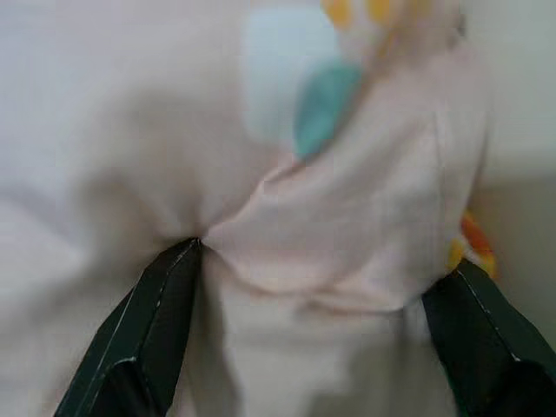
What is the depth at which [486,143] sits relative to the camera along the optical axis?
7.8cm

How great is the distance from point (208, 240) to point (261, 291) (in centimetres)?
2.0

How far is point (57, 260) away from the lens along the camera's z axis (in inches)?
3.27

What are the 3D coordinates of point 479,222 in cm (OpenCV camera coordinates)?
(4.9, 0.4, 8.4)

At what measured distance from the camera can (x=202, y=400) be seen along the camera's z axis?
0.294ft

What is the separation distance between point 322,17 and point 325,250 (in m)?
0.051

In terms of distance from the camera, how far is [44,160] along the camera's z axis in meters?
0.075

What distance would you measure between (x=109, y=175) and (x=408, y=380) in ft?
0.284

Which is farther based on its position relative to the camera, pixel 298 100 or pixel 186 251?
pixel 186 251

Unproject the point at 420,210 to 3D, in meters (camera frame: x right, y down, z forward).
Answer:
(0.030, 0.001, 0.076)

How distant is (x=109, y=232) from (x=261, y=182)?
0.038m

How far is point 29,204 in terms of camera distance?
0.262 ft

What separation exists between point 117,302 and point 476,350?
85 mm

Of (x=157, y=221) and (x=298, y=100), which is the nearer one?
(x=298, y=100)

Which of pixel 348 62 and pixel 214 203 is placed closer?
pixel 348 62

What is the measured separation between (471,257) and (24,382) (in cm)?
11.0

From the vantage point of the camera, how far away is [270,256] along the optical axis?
0.297 feet

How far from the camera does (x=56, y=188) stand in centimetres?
7.7

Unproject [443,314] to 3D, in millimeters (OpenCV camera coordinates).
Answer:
(41, 27, 87)

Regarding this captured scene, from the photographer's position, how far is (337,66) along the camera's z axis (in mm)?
70

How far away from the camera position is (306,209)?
0.081m
